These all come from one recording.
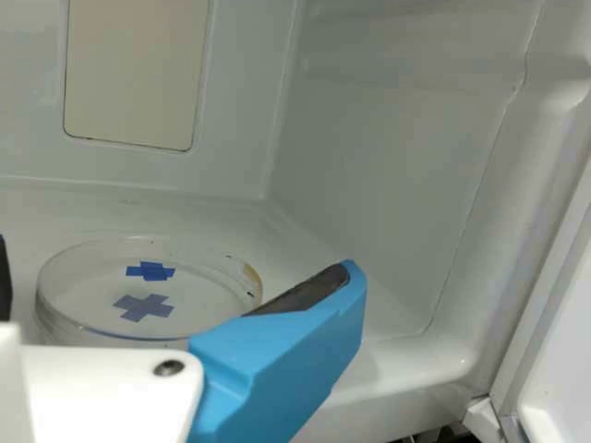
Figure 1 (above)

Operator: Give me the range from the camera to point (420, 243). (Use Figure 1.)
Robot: 23.9 cm from the camera.
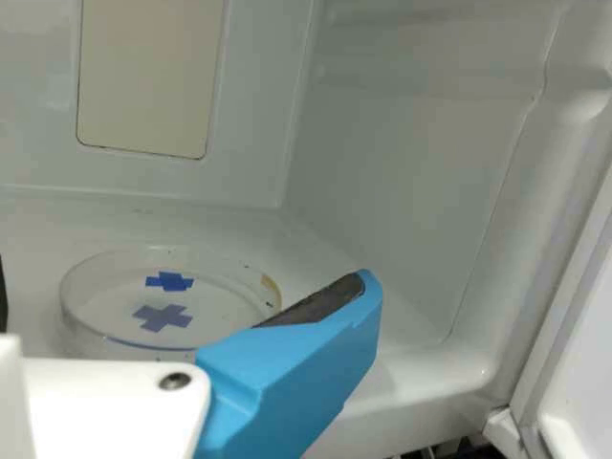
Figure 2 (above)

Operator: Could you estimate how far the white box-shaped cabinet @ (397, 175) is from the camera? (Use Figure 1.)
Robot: Its depth is about 25.9 cm.
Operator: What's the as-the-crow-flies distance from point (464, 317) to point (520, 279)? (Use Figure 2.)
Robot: Close to 3.9 cm.
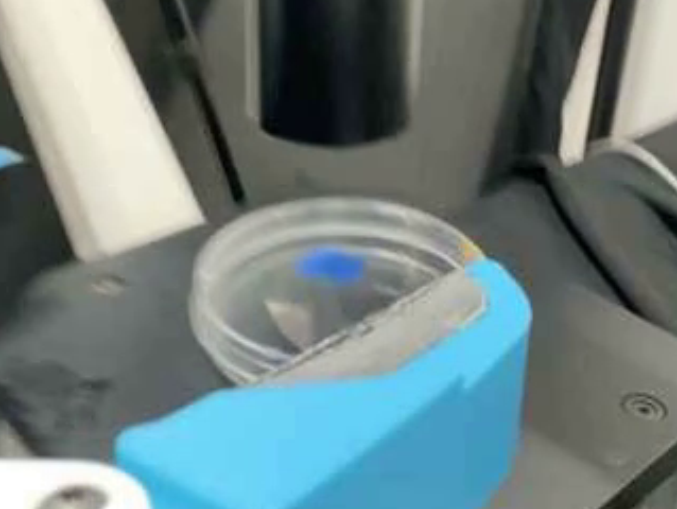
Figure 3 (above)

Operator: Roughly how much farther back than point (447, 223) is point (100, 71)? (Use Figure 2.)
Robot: It's 8.9 cm farther away.
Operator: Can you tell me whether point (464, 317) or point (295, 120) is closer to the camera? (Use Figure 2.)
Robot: Point (464, 317) is the nearer one.
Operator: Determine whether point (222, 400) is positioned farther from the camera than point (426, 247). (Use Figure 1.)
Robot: Nope
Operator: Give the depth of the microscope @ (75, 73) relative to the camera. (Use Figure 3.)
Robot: Maybe 36.7 cm.
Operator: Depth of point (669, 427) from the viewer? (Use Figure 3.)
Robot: It's roughly 26.2 cm from the lens.
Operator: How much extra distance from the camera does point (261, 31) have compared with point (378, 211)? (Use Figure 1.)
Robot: 9.2 cm.
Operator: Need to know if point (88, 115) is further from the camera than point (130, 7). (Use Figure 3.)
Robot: Nope
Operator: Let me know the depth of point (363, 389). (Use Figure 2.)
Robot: 18.5 cm.
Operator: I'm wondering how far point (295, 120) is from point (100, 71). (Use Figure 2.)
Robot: 16.7 cm or so.
